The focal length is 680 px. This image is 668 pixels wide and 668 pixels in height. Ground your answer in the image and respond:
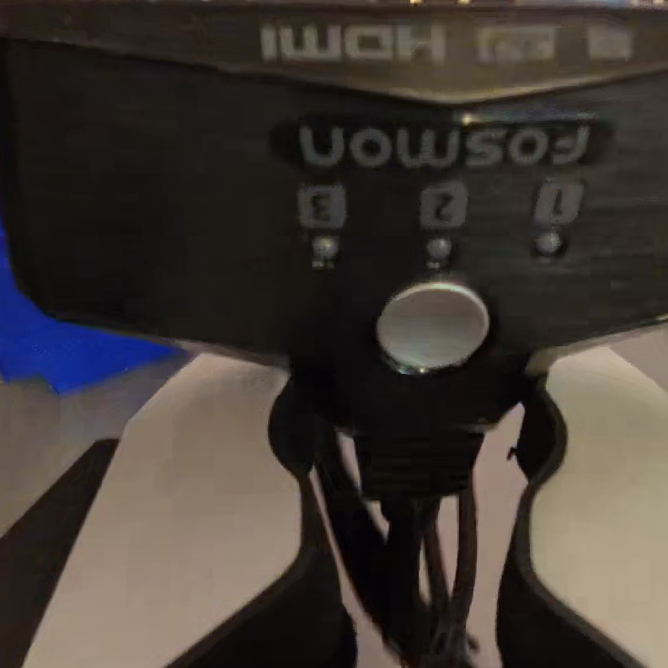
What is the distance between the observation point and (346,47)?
0.07 meters

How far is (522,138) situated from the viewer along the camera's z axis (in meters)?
0.07

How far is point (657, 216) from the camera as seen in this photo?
2.91 inches

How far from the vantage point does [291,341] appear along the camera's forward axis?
88 millimetres

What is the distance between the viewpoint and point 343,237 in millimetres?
77

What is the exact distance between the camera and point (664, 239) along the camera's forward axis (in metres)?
0.08

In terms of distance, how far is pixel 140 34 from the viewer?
6.8 cm
